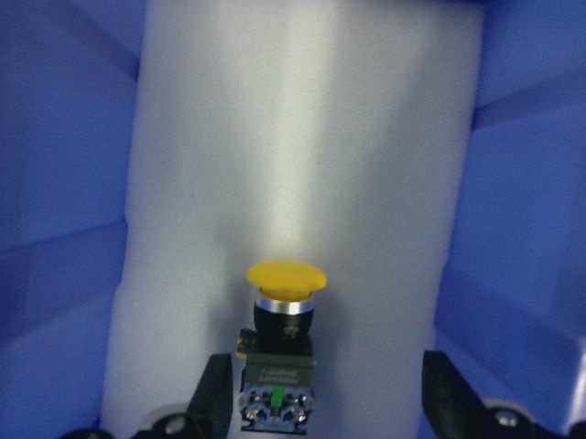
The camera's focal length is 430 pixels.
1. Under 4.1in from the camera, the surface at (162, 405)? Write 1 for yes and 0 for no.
0
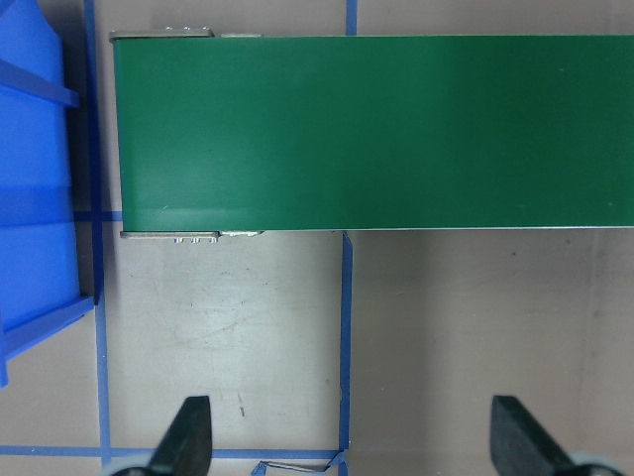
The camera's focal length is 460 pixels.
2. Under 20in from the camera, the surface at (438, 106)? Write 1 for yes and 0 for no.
1
